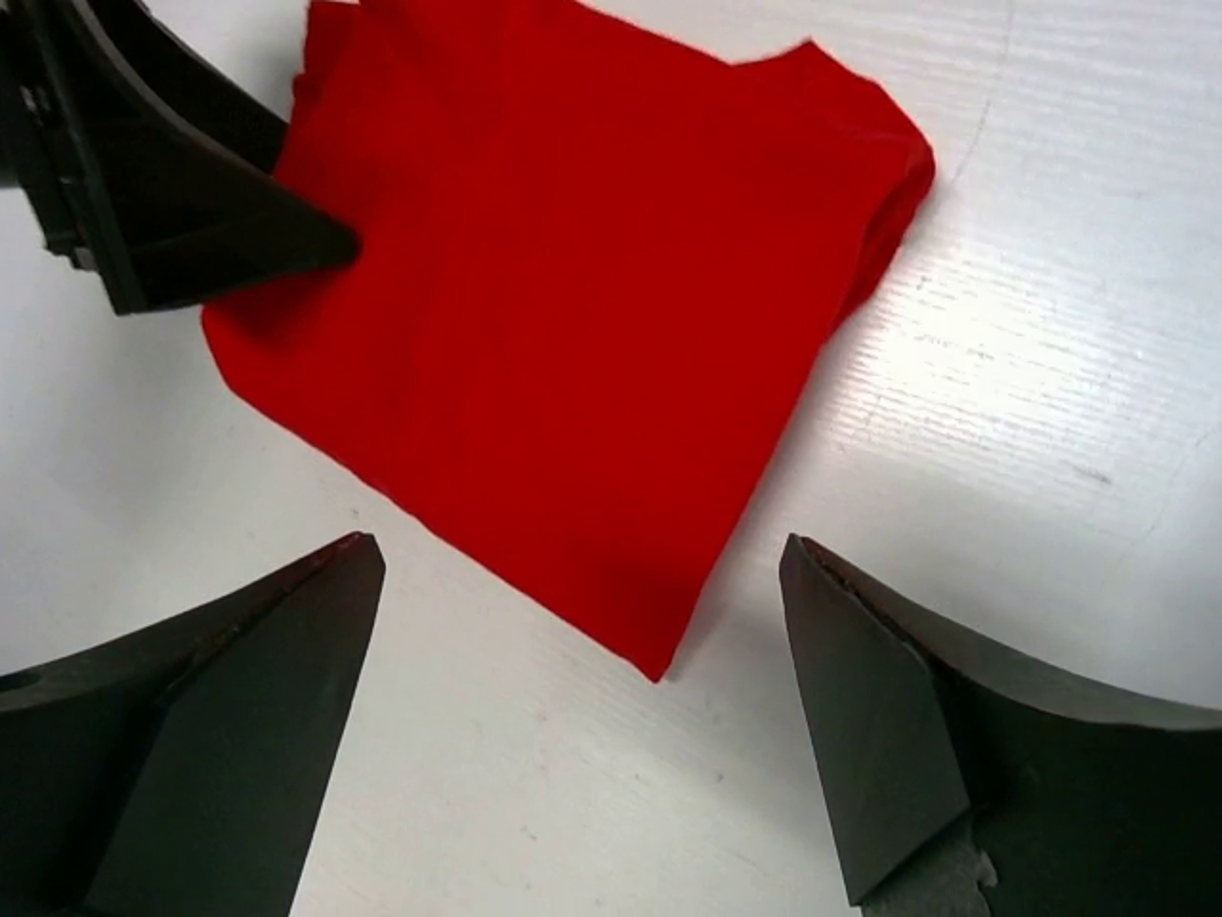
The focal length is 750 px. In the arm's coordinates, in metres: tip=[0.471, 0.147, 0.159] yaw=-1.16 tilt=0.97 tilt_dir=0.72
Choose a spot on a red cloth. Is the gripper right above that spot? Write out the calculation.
Red cloth: at (621, 228)
Where the gripper would land: (728, 525)
Gap right in the image ~ -0.037 m
Gap up in the image ~ 0.103 m
Image right, in the arm's axes = (cos(yaw), sin(yaw)) = (cos(-1.16), sin(-1.16)) = (0.399, -0.917)
Image up, in the arm's axes = (-sin(yaw), cos(yaw)) = (0.917, 0.399)
Move = gap right * image right + gap up * image up = -0.037 * (0.399, -0.917) + 0.103 * (0.917, 0.399) = (0.080, 0.075) m
New position = tip + move = (0.471, 0.147) + (0.080, 0.075) = (0.551, 0.222) m
Length of the move = sqrt(0.080**2 + 0.075**2) = 0.110 m
Lined up (within 0.02 m)? 0.110 >= 0.02, so no
